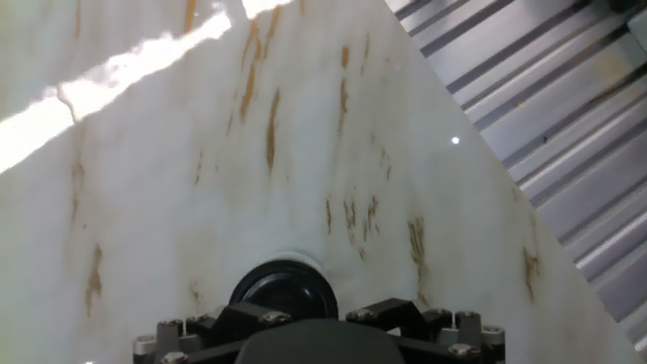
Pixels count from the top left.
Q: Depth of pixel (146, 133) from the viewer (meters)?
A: Somewhere near 0.383 m.
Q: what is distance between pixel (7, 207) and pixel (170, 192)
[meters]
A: Straight line: 0.131 m.
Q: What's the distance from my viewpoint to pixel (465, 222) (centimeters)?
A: Roughly 38.3 cm.
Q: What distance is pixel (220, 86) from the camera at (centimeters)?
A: 39.0 cm or so.
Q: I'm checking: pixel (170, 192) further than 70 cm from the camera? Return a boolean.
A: False
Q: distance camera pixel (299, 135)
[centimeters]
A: Roughly 38.7 cm.
